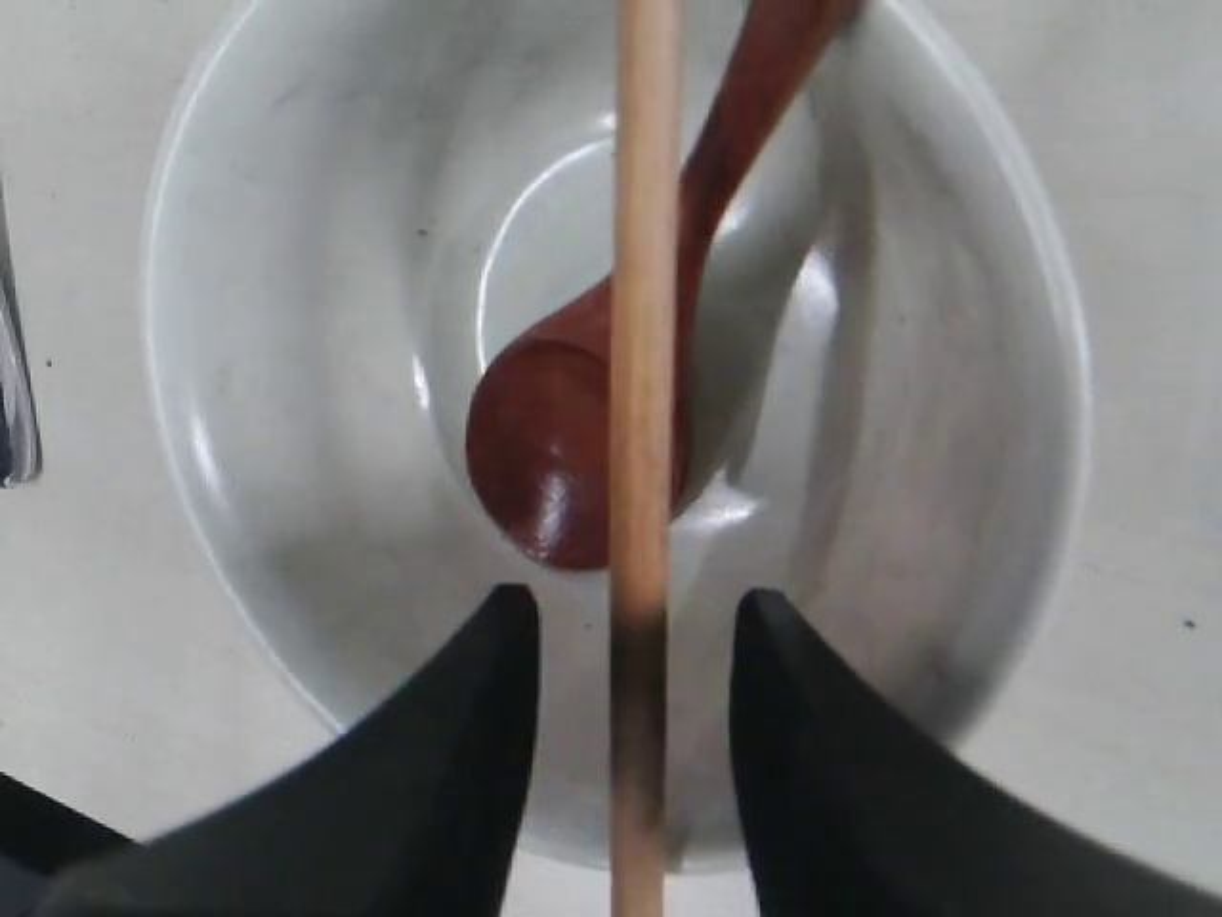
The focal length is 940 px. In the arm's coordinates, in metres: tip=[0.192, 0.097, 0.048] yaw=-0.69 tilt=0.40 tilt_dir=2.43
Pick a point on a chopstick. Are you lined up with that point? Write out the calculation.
Chopstick: pixel (646, 287)
Spot straight below the gripper: (730, 518)
Error right in the picture ≈ 0.004 m
Error up in the picture ≈ 0.052 m
Picture right, in the arm's axes = (cos(yaw), sin(yaw)) = (cos(-0.69), sin(-0.69)) = (0.771, -0.637)
Picture up, in the arm's axes = (-sin(yaw), cos(yaw)) = (0.637, 0.771)
Move = error right × picture right + error up × picture up = 0.004 × (0.771, -0.637) + 0.052 × (0.637, 0.771) = (0.036, 0.038) m
Target = tip + move = (0.192, 0.097) + (0.036, 0.038) = (0.228, 0.135) m
Distance to move = √(0.036² + 0.038²) = 0.052 m
Lined up (within 0.02 m)? 0.052 ≥ 0.02, so no
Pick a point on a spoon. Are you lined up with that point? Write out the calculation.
Spoon: pixel (554, 449)
Spot straight below the gripper: (730, 518)
Error right in the picture ≈ -0.025 m
Error up in the picture ≈ 0.016 m
Picture right, in the arm's axes = (cos(yaw), sin(yaw)) = (cos(-0.69), sin(-0.69)) = (0.771, -0.637)
Picture up, in the arm's axes = (-sin(yaw), cos(yaw)) = (0.637, 0.771)
Move = error right × picture right + error up × picture up = -0.025 × (0.771, -0.637) + 0.016 × (0.637, 0.771) = (-0.009, 0.028) m
Target = tip + move = (0.192, 0.097) + (-0.009, 0.028) = (0.183, 0.125) m
Distance to move = √((-0.009)² + 0.028²) = 0.029 m
Lined up (within 0.02 m)? 0.029 ≥ 0.02, so no
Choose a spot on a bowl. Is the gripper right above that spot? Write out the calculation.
Bowl: pixel (287, 383)
Spot straight below the gripper: (730, 518)
Error right in the picture ≈ -0.070 m
Error up in the picture ≈ 0.023 m
Picture right, in the arm's axes = (cos(yaw), sin(yaw)) = (cos(-0.69), sin(-0.69)) = (0.771, -0.637)
Picture up, in the arm's axes = (-sin(yaw), cos(yaw)) = (0.637, 0.771)
Move = error right × picture right + error up × picture up = -0.070 × (0.771, -0.637) + 0.023 × (0.637, 0.771) = (-0.039, 0.062) m
Target = tip + move = (0.192, 0.097) + (-0.039, 0.062) = (0.153, 0.159) m
Distance to move = √((-0.039)² + 0.062²) = 0.073 m
Lined up (within 0.02 m)? 0.073 ≥ 0.02, so no
